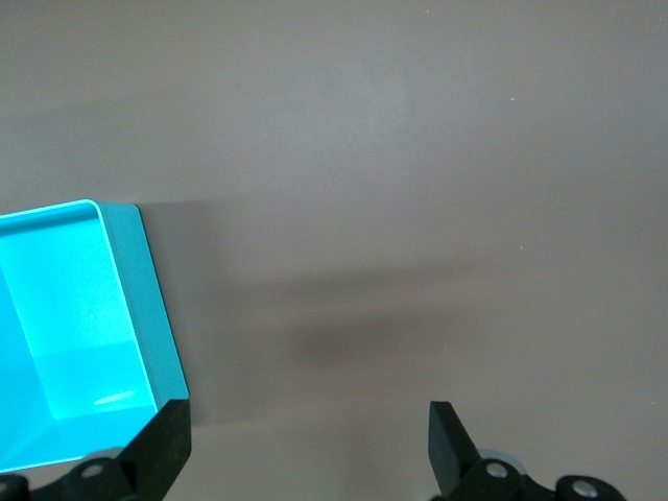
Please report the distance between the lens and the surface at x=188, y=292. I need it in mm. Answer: 527mm
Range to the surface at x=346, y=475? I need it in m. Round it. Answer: 0.58m
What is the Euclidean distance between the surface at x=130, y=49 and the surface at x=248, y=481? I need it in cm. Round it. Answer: 59cm
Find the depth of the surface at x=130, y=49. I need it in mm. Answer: 465mm
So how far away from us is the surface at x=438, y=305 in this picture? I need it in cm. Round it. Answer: 52cm
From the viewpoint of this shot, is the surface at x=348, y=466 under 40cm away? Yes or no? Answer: no
